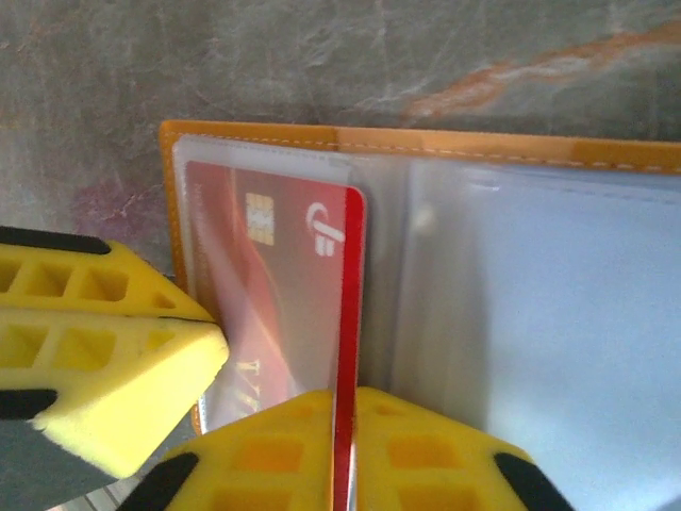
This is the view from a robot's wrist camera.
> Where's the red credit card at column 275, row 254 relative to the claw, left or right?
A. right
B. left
B. left
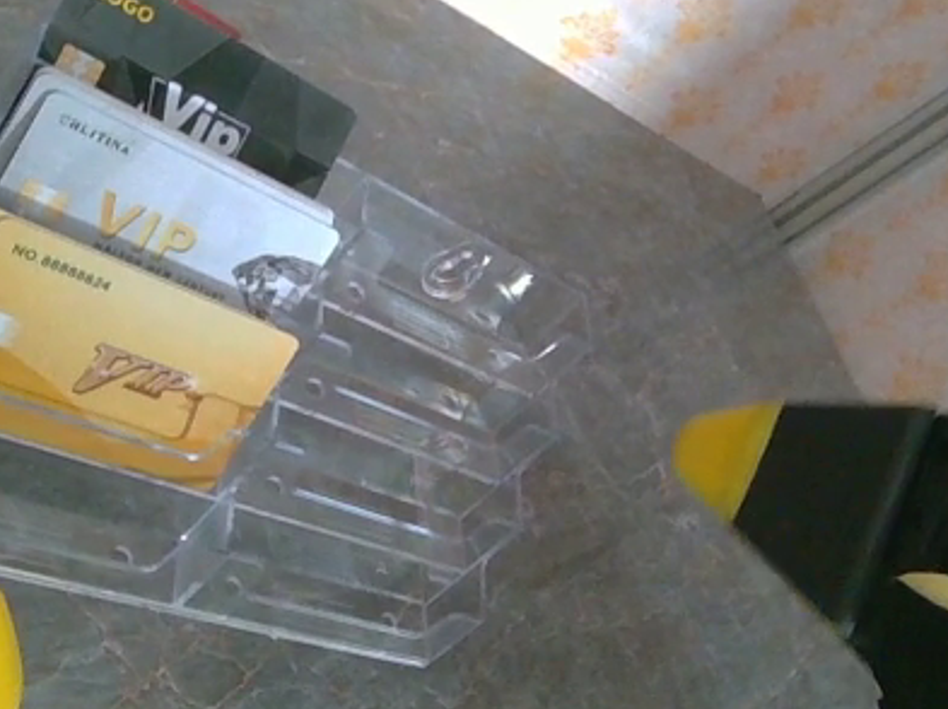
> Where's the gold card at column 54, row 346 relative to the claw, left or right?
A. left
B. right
A. left
